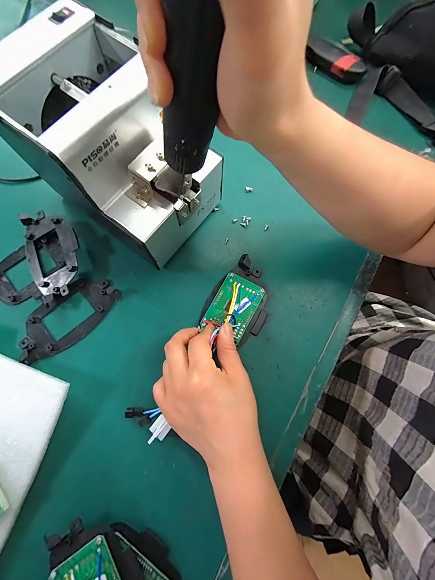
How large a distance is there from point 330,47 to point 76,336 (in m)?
0.562

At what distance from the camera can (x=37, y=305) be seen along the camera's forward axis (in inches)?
11.50

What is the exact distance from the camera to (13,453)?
0.239 meters

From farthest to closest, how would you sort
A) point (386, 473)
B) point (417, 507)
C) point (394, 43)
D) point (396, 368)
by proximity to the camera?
point (394, 43) → point (396, 368) → point (386, 473) → point (417, 507)

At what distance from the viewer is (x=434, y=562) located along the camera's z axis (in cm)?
17.0

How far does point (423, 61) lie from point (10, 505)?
0.740 m

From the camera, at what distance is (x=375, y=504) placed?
23.6 cm

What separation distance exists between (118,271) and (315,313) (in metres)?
0.245

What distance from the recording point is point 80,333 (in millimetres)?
284

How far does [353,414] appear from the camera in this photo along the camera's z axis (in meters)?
0.322

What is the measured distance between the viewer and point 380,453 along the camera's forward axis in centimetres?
25.3

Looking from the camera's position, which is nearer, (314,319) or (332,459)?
(314,319)

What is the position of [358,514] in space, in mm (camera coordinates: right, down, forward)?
(152, 243, 266)

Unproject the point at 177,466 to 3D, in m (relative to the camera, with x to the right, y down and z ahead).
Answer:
(-0.041, 0.183, 0.255)

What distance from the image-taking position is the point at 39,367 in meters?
0.269

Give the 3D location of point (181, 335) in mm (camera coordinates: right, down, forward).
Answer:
(-37, 48, 255)

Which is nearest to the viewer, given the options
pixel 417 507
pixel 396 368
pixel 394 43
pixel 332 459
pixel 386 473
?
pixel 417 507

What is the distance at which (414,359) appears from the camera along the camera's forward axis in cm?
25.8

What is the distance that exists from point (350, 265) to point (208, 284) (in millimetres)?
182

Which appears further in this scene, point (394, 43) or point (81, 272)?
point (394, 43)

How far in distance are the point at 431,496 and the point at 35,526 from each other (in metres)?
0.341

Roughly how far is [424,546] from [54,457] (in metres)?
0.329

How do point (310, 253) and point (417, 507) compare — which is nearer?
point (417, 507)
